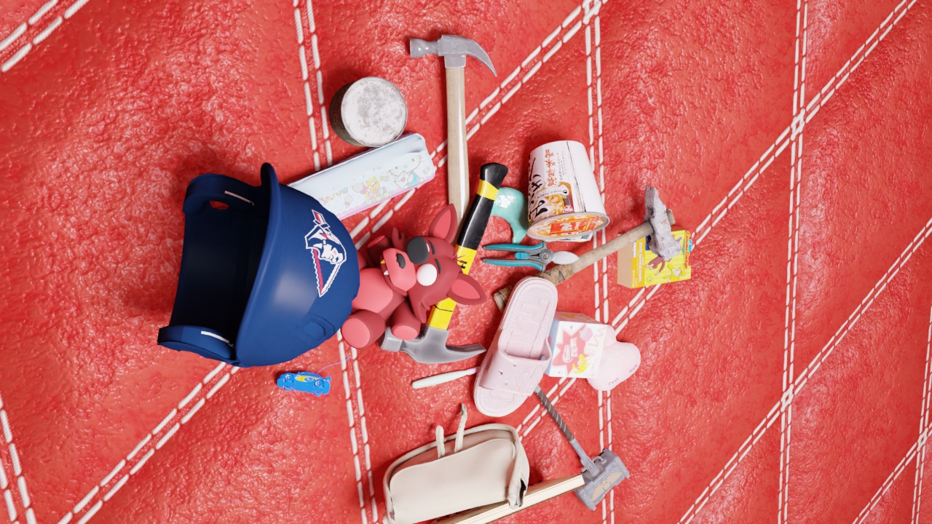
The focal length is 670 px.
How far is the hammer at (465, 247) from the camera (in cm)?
100.3
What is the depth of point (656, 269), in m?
1.14
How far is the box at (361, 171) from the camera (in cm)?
93.6
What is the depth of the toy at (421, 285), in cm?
91.9
